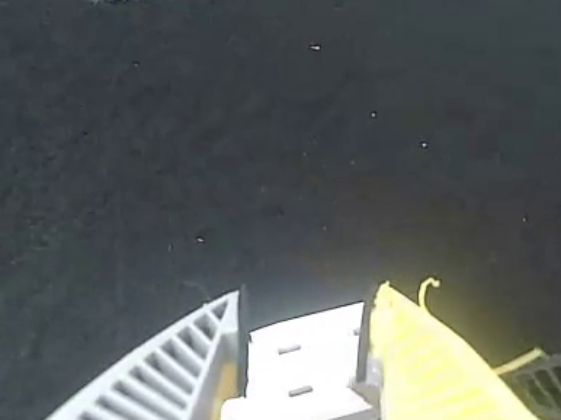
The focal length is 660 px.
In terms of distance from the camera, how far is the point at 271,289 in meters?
0.21

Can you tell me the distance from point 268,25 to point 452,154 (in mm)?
95

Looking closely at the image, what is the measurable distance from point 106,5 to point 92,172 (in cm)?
8.4

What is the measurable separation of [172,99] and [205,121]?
0.053ft

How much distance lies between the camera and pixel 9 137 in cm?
23.8

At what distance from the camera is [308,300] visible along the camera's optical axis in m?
0.21

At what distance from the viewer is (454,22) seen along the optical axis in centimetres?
28.3

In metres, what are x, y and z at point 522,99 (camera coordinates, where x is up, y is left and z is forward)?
(0.044, -0.097, 0.262)

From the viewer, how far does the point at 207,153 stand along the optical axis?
23.9 centimetres

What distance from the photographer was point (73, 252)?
21.6cm

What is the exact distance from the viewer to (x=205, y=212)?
8.91 inches

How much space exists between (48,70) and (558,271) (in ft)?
0.65

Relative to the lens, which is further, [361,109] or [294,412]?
[361,109]

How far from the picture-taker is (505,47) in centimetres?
27.7

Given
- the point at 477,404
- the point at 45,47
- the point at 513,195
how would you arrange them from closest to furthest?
the point at 477,404, the point at 513,195, the point at 45,47

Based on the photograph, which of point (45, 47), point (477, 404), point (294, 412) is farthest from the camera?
point (45, 47)

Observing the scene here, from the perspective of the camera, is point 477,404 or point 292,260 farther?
point 292,260

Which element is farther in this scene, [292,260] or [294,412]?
[292,260]

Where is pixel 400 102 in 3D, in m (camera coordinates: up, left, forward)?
(0.042, -0.047, 0.258)

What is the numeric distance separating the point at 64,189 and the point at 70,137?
2.2 centimetres

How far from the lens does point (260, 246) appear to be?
0.22 meters

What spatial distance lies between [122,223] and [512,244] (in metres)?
0.13

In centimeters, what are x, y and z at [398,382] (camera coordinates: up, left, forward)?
(-2.8, -1.9, 10.7)
